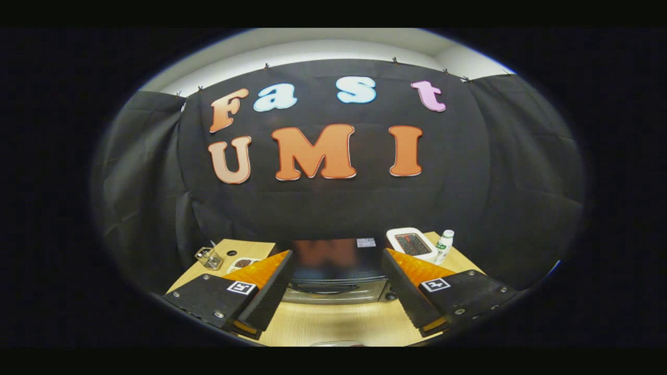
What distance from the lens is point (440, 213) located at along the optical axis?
0.84 meters

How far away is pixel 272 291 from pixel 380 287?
38.3 cm

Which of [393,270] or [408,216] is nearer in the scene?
[393,270]

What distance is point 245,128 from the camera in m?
0.72

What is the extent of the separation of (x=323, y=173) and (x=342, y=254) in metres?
0.45

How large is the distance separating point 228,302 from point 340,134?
77.3cm

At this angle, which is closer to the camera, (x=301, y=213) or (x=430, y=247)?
(x=430, y=247)

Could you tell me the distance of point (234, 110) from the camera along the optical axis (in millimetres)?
690

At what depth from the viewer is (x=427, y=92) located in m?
0.63

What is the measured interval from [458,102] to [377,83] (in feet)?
1.59

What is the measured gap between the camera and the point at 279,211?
0.87m

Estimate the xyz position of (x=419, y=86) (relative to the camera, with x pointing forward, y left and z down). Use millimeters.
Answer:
(621, -421, -639)

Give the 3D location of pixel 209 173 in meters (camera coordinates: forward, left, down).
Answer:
(0.844, 0.806, -0.151)

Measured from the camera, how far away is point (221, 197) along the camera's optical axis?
889 millimetres

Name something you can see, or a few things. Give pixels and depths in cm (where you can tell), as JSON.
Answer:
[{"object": "clear glass container", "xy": [208, 257]}, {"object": "toaster oven", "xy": [336, 270], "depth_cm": 40.0}, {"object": "wooden table", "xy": [333, 323]}, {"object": "small plastic bottle", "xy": [445, 246], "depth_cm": 49.8}]

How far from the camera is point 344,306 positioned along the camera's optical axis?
1.342 feet

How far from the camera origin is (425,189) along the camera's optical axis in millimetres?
808

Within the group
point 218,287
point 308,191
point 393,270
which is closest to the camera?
point 218,287
